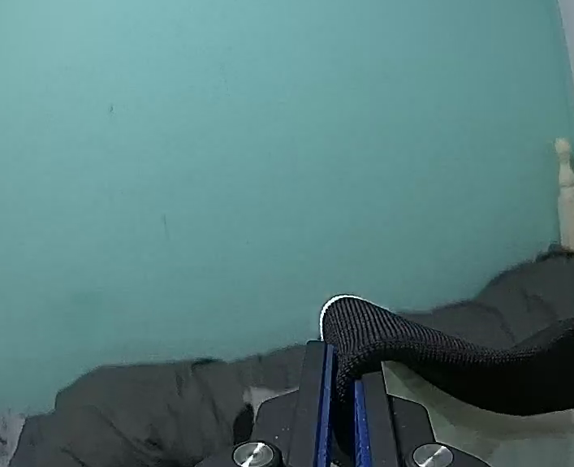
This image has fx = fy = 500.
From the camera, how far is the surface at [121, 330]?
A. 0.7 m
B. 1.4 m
B.
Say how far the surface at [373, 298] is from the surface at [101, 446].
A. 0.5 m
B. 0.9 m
B.
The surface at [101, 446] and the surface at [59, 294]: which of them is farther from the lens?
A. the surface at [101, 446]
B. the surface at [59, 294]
B.
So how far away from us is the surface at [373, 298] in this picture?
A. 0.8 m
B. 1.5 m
B.
